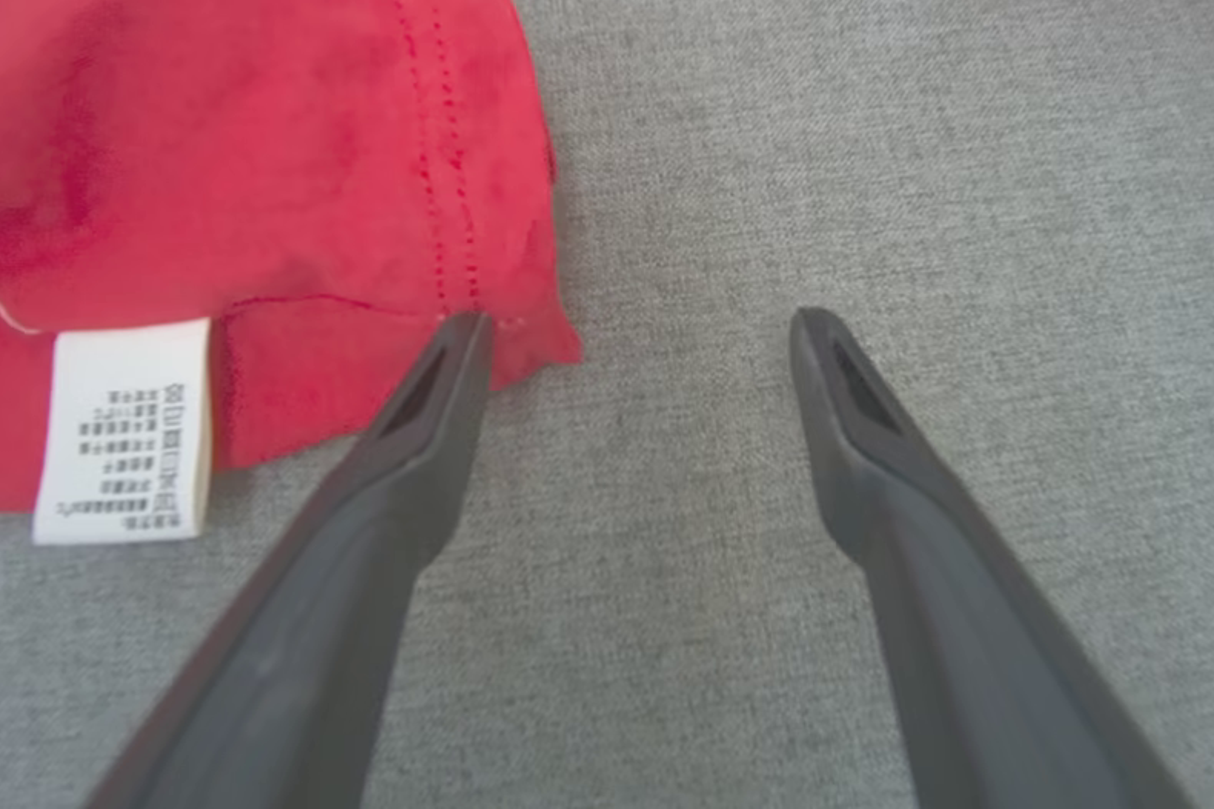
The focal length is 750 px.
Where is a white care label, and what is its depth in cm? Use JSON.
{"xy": [125, 429], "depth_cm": 11.1}
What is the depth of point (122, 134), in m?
0.112
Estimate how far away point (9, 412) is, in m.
0.118
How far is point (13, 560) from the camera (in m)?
0.120
